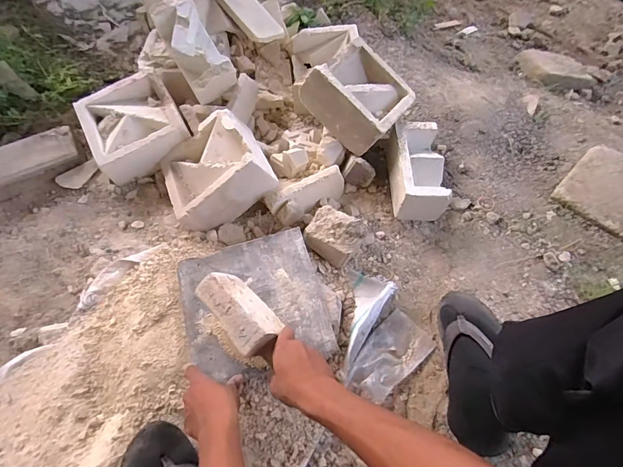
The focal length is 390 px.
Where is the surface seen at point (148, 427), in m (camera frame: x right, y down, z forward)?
(-0.247, 0.294, 0.588)

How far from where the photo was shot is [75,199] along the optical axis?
35.35 inches

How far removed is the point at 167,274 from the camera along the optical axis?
74.9 cm

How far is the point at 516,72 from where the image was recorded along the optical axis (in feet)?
4.316

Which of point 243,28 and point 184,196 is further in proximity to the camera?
point 243,28

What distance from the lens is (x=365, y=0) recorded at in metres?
1.203

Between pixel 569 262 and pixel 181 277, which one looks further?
pixel 569 262

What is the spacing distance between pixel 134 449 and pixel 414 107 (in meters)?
0.950

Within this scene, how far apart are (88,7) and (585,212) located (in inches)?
61.08

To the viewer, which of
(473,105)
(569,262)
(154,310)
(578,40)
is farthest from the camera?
(578,40)

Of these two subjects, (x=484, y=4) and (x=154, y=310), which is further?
(x=484, y=4)

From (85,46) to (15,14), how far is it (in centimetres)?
24.6

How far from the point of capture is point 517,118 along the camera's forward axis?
3.357 ft

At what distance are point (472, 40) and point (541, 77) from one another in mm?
318

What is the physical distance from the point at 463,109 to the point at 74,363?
1.011 metres

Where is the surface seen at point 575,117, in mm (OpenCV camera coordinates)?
(713, -314, 1042)

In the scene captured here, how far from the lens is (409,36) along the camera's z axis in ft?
3.964

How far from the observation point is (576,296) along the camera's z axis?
2.508ft

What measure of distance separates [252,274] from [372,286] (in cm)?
23.9

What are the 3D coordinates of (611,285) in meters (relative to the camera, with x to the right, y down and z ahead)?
(0.602, 0.105, 0.774)

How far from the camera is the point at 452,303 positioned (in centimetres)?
74.1

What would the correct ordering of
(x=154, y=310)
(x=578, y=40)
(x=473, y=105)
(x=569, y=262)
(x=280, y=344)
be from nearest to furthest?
(x=280, y=344) < (x=154, y=310) < (x=569, y=262) < (x=473, y=105) < (x=578, y=40)

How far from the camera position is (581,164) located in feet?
2.872
